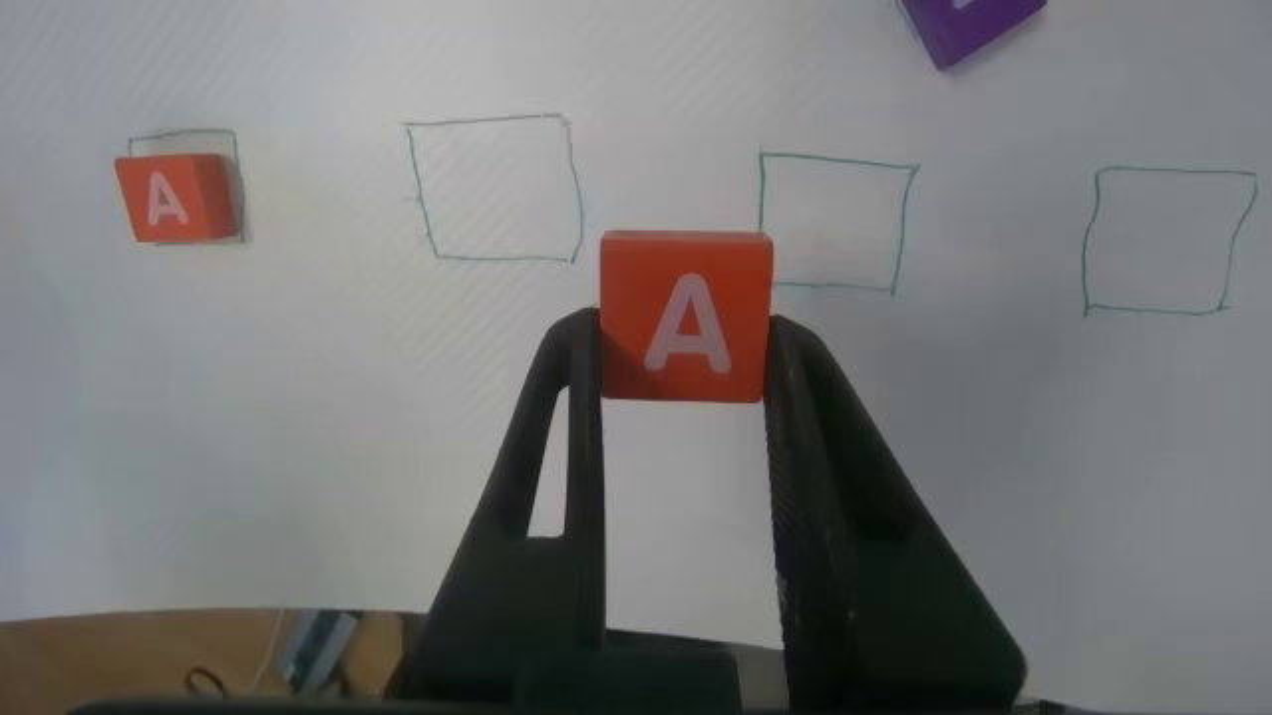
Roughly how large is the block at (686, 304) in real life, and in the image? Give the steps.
Actual span ≈ 3.0 cm
Edge pixels: (686, 233), (686, 400)
Span in the image = 400 - 233 = 167 px
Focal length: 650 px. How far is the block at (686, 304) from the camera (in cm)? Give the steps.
Depth = focal length × actual span / span in the image = 650 × 3.0 / 167 = 11.7 cm
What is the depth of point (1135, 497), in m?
0.245
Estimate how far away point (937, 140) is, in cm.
21.2
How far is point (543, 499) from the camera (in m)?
0.266
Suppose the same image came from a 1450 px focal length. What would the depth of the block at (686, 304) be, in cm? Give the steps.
Depth = focal length × actual span / span in the image = 1450 × 3.0 / 167 = 26.0 cm
